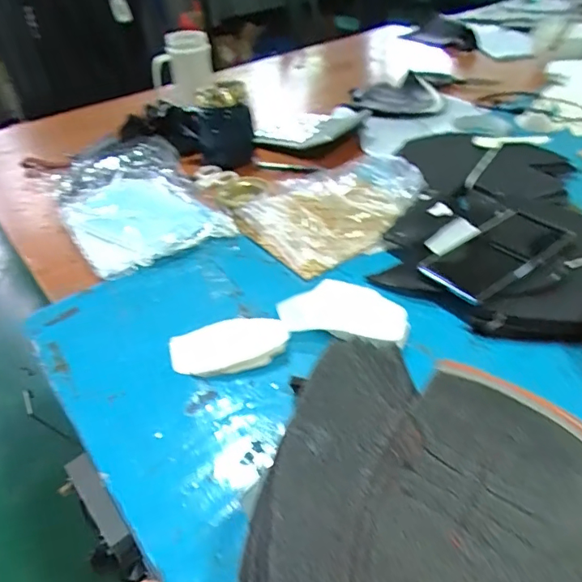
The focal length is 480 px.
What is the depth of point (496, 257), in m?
0.473
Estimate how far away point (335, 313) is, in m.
0.422
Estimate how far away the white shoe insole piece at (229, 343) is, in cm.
42.6
